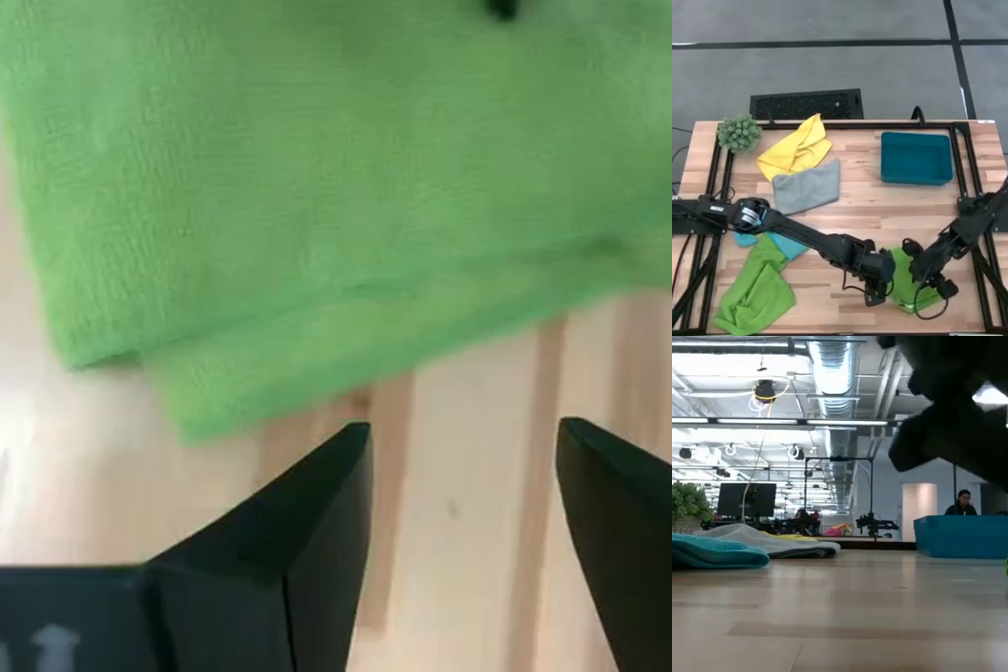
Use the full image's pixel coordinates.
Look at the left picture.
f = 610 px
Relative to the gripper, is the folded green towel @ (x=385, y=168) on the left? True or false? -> True.
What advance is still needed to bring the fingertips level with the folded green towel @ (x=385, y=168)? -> 0.063 meters.
